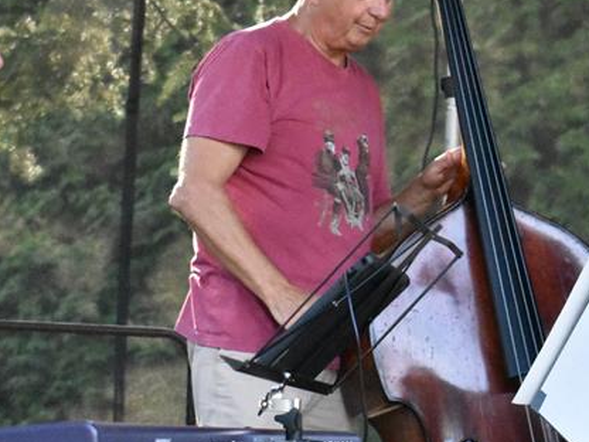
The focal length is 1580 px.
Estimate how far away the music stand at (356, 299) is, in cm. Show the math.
Edge pixels: (250, 377), (449, 236)
Actual size ≈ 29.3 cm
Size in pixels = √((449 - 250)² + (377 - 236)²) = 244 px
Depth = focal length × actual size / size in pixels = 1580 × 29.3 / 244 = 189.7 cm
